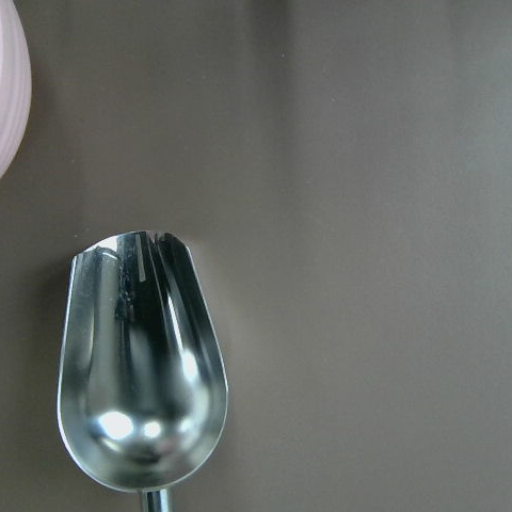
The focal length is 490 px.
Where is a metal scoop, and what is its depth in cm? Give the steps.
Pixel: (143, 399)
Edges: (60, 371), (224, 371)
Apparent size = 224 - 60 = 164 px
Actual size ≈ 9.4 cm
Depth = focal length · actual size / apparent size = 490 · 9.4 / 164 = 28.1 cm
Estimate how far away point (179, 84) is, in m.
0.307
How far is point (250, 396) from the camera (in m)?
0.318
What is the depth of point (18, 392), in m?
0.318
